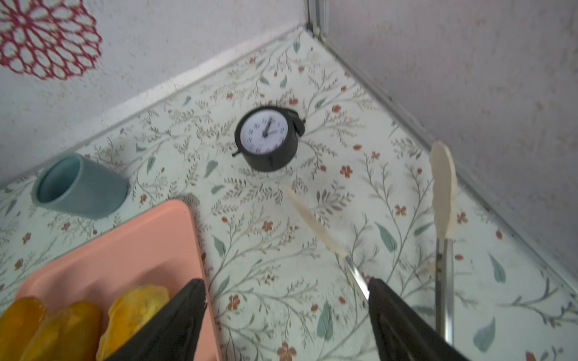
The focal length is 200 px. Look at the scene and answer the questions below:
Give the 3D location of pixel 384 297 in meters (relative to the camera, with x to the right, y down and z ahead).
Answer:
(0.041, 0.048, 0.084)

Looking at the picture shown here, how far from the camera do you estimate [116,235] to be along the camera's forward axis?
0.298 metres

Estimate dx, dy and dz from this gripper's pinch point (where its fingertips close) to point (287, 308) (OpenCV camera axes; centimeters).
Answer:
(0.2, 8.9, 13.1)

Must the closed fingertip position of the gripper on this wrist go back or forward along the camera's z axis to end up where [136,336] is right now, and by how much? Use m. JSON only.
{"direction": "back", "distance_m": 0.033}

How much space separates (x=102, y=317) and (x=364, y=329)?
31.5 cm

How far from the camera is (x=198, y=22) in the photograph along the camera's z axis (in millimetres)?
384

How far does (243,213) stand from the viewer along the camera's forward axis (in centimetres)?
28.3

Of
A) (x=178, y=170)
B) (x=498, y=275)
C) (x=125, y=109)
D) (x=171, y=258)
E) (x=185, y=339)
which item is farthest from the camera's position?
(x=125, y=109)

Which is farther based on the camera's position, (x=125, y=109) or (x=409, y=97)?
(x=125, y=109)

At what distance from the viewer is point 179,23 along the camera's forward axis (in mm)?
373

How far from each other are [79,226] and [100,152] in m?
0.137

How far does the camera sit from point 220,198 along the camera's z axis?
11.78 inches

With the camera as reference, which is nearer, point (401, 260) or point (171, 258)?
point (401, 260)

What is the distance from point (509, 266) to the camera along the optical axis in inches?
8.10

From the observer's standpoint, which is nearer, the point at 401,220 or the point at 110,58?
the point at 401,220

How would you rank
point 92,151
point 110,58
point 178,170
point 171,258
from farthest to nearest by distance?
point 92,151, point 110,58, point 178,170, point 171,258

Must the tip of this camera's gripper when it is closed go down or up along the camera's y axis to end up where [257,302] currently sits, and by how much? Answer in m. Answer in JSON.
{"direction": "down", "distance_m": 0.087}

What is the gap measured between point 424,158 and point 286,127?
0.189 metres

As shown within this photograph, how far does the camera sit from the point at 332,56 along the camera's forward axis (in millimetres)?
382

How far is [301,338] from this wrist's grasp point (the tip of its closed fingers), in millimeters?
162

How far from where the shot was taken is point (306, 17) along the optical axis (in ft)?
1.511

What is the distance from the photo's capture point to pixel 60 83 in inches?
14.22

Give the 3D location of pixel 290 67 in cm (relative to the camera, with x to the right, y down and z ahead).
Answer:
(0.7, -19.6, 38.9)

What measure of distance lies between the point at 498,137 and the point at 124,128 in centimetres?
60.3

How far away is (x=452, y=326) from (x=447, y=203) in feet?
0.328

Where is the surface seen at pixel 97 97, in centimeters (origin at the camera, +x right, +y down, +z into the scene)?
(-37.8, -14.7, 40.2)

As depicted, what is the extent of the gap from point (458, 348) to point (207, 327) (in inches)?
9.93
